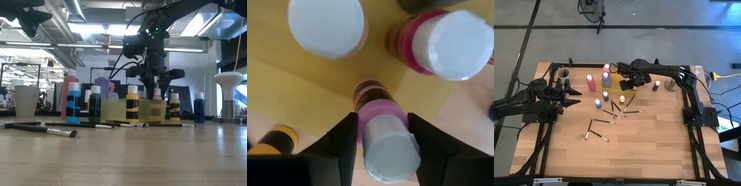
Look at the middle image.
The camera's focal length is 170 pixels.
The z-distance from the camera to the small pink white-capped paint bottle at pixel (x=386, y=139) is 2.9 in.
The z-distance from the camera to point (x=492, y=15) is 6.2 in.
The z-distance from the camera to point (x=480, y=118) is 7.5 in.
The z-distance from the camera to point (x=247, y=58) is 6.2 in.
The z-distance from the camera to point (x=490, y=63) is 5.5 in.
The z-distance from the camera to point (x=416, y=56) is 3.1 in.
